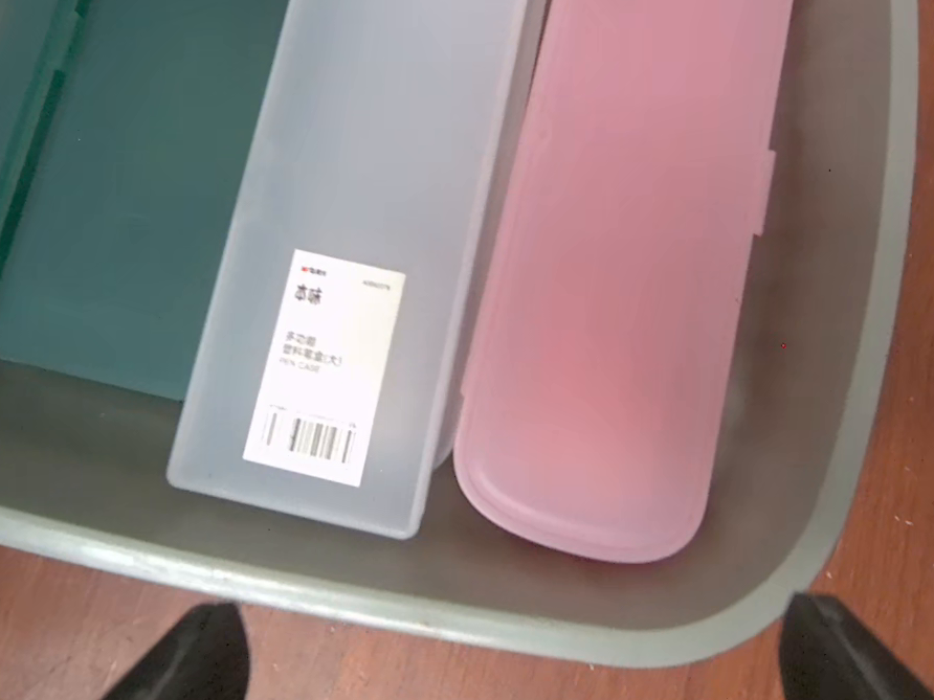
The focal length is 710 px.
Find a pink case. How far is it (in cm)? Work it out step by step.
Position in the image: (646, 160)
Edges: (513, 170), (761, 220)
Size in the image = √((761 - 513)² + (220 - 170)²) = 253 px
True size ≈ 7.7 cm
Distance = focal length × true size / size in the image = 710 × 7.7 / 253 = 21.6 cm
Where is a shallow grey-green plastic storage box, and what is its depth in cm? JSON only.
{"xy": [3, 452], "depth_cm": 19.9}
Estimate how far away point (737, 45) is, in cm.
22.3
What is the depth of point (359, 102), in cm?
21.4
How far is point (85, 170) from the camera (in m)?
0.224
